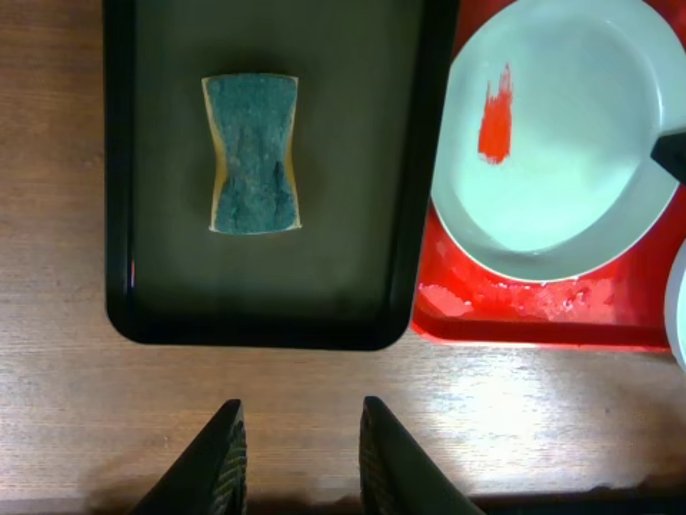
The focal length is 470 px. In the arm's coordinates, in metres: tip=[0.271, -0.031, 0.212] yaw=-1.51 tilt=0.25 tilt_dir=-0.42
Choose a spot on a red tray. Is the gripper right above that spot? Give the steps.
Red tray: pixel (593, 312)
Spot straight below the gripper: (266, 232)
Offset right in the picture: about 0.249 m
Offset up in the picture: about -0.065 m
Picture right, in the arm's axes = (cos(yaw), sin(yaw)) = (cos(-1.51), sin(-1.51)) = (0.061, -0.998)
Picture up, in the arm's axes = (-sin(yaw), cos(yaw)) = (0.998, 0.061)
Move = offset right * picture right + offset up * picture up = 0.249 * (0.061, -0.998) + (-0.065) * (0.998, 0.061) = (-0.050, -0.252) m
New position = tip + move = (0.271, -0.031) + (-0.050, -0.252) = (0.221, -0.283) m
Distance to move = sqrt((-0.050)^2 + (-0.252)^2) = 0.257 m
Lined up (within 0.02 m)? 0.257 >= 0.02, so no
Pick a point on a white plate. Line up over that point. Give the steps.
White plate: pixel (545, 213)
Spot straight below the gripper: (266, 232)
Offset right in the picture: about 0.196 m
Offset up in the picture: about 0.012 m
Picture right, in the arm's axes = (cos(yaw), sin(yaw)) = (cos(-1.51), sin(-1.51)) = (0.061, -0.998)
Picture up, in the arm's axes = (-sin(yaw), cos(yaw)) = (0.998, 0.061)
Move = offset right * picture right + offset up * picture up = 0.196 * (0.061, -0.998) + 0.012 * (0.998, 0.061) = (0.024, -0.195) m
New position = tip + move = (0.271, -0.031) + (0.024, -0.195) = (0.295, -0.226) m
Distance to move = sqrt(0.024^2 + (-0.195)^2) = 0.196 m
Lined up to begin with (within 0.02 m)? 0.196 >= 0.02, so no
